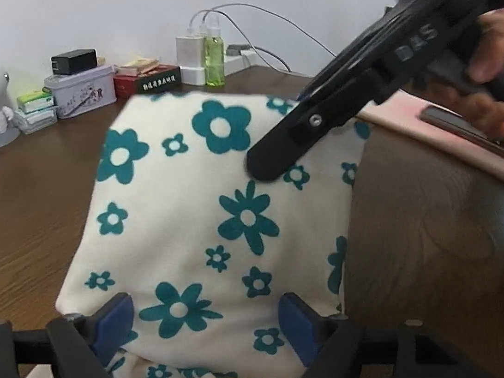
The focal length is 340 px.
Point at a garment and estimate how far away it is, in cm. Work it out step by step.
Location: (206, 247)
Edge pixels: (84, 229), (342, 272)
Size in the image = √((342 − 84)² + (272 − 229)²) = 262 px
Real size ≈ 13.1 cm
Distance = focal length × real size / size in the image = 340 × 13.1 / 262 = 17.0 cm
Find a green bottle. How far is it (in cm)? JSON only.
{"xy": [213, 43], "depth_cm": 52.8}
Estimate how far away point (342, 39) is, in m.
1.03
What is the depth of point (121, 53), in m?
0.56
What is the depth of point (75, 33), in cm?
48.8
